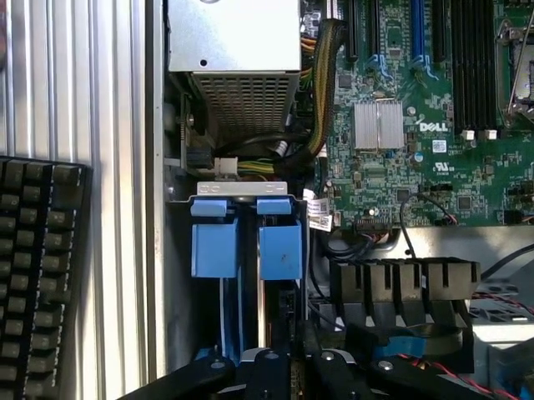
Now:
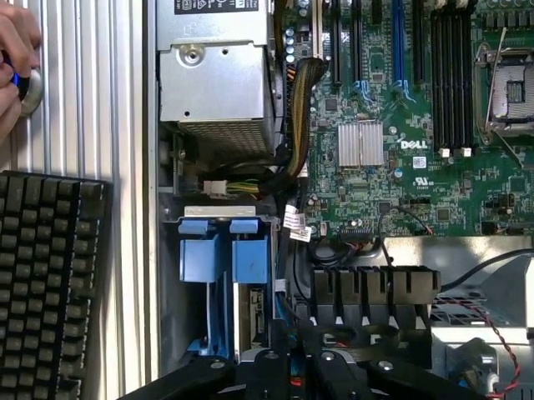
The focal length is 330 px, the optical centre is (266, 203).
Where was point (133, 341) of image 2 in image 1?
[116, 351]
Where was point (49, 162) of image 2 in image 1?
[13, 142]
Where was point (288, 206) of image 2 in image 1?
[306, 190]
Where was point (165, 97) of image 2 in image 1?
[175, 41]
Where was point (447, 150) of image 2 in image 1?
[472, 132]
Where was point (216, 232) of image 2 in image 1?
[234, 216]
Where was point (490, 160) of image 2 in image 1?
[512, 144]
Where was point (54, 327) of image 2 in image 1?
[19, 338]
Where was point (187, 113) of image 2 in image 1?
[203, 62]
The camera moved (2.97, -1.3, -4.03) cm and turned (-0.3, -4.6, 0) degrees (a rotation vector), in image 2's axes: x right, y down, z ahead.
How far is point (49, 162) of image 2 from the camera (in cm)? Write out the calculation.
Same point in image 1: (13, 142)
Lens distortion: small
Without the rotation = (13, 142) rotated by (0.3, 4.6, 0) degrees = (52, 144)
Shift in y = 144 - 162 = -18 px
Pixels from centre = 144 - 203 = -59 px
Depth = (focal length * move down - pixels from centre * move ahead) / shift = (330 * (-1.3) - (-59) * (-4.03)) / (-18) = (-429 - 237.77) / (-18) = -666.77 / (-18) = 37.0 cm
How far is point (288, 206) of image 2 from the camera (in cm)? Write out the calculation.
Same point in image 1: (306, 190)
Lens distortion: small
Without the rotation = (306, 190) rotated by (0.3, 4.6, 0) degrees = (333, 188)
Shift in x = 333 - 288 = 45 px
Pixels from centre = 333 - 266 = 67 px
Depth = (focal length * move right - pixels from centre * move ahead) / shift = (330 * 2.97 - 67 * (-4.03)) / 45 = (980.1 - (-270.01)) / 45 = 1250.11 / 45 = 27.8 cm
